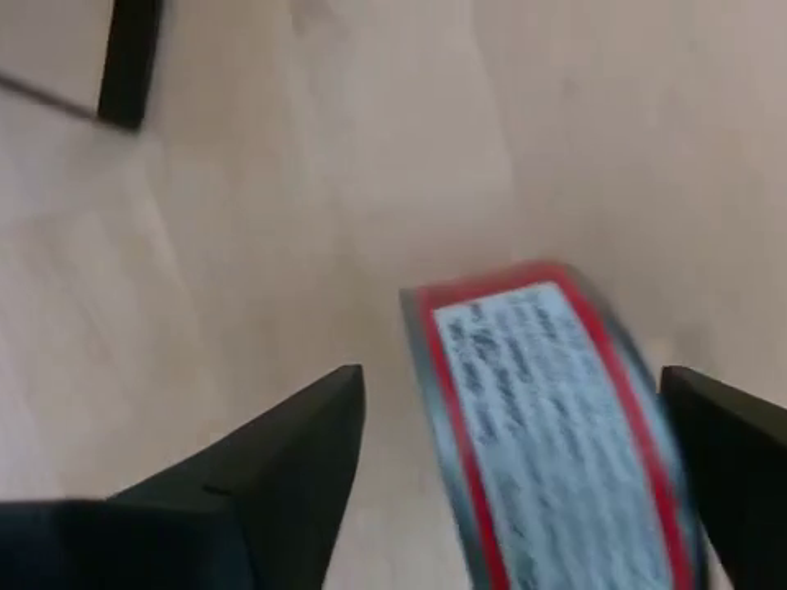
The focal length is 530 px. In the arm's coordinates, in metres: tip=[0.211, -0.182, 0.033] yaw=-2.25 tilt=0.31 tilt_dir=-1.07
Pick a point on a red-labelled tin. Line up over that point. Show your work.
Red-labelled tin: at (554, 422)
Going straight down, the gripper lands at: (514, 388)
Offset right in the image: about -0.001 m
Offset up in the image: about 0.003 m
Image right, in the arm's axes = (cos(yaw), sin(yaw)) = (cos(-2.25), sin(-2.25)) = (-0.628, -0.778)
Image up, in the arm's axes = (-sin(yaw), cos(yaw)) = (0.778, -0.628)
Move = offset right * image right + offset up * image up = -0.001 * (-0.628, -0.778) + 0.003 * (0.778, -0.628) = (0.003, -0.001) m
Target = tip + move = (0.211, -0.182) + (0.003, -0.001) = (0.214, -0.183) m
Distance to move = sqrt(0.003^2 + (-0.001)^2) = 0.003 m
Lined up already (within 0.02 m)? 0.003 < 0.02, so yes
